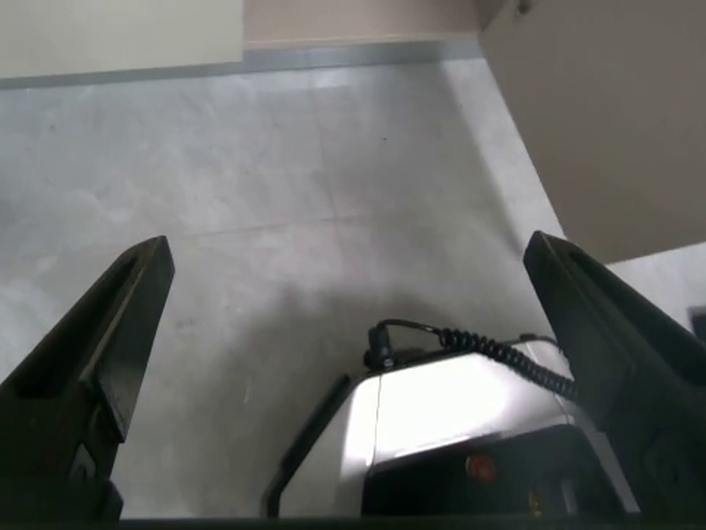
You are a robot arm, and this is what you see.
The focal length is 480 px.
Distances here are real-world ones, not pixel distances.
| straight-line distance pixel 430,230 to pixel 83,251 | 21.2 in |
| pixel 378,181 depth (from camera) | 31.4 in |
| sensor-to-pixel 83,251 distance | 26.2 in |
